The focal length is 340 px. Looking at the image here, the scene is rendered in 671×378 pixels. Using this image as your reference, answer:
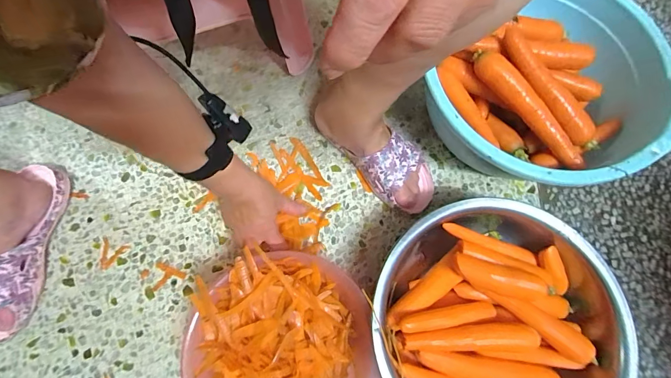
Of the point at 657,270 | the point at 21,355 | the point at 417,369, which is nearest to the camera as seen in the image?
the point at 417,369

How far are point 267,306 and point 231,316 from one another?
0.048 meters

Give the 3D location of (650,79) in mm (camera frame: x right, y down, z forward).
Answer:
(481, -168, 515)

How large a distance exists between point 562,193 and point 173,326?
69.5 cm

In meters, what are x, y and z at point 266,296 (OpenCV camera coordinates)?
(-0.093, 0.146, 0.460)

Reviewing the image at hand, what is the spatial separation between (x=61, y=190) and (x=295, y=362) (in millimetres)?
462

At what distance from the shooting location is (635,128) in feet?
1.686

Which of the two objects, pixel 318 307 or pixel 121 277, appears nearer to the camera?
pixel 318 307

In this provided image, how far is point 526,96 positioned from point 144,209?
636 mm

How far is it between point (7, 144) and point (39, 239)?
8.70 inches

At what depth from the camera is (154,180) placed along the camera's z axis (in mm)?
589

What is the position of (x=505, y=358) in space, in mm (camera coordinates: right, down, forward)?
(241, 241, 480)

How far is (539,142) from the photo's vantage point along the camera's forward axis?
0.534 meters

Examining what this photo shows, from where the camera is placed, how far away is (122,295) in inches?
21.10

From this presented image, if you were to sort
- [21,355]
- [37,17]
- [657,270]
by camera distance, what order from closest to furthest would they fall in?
[37,17] → [21,355] → [657,270]

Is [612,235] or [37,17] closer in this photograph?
[37,17]

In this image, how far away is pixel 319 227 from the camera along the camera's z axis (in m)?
0.573

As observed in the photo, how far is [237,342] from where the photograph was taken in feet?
1.462

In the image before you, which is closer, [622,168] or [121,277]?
[622,168]

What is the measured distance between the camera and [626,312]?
1.489ft

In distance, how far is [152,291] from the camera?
1.769 feet

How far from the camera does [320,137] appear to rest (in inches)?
24.34

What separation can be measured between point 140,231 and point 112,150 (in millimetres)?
160
